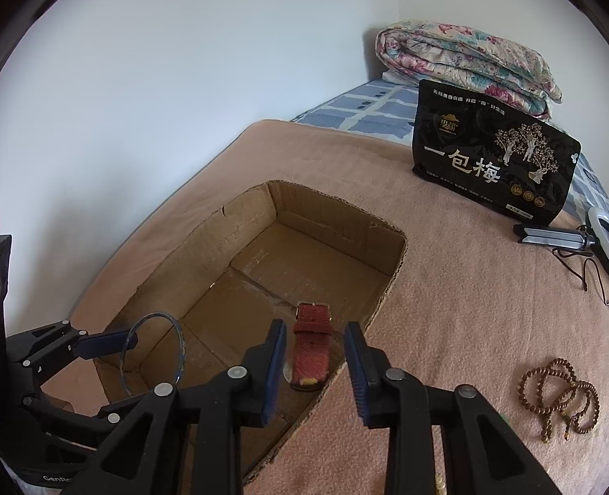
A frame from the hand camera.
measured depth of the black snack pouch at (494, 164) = 23 centimeters
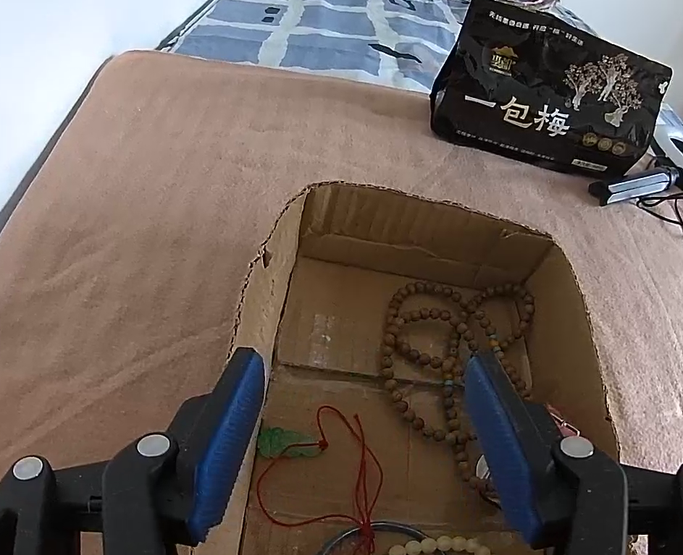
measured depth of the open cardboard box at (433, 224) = 26 centimeters
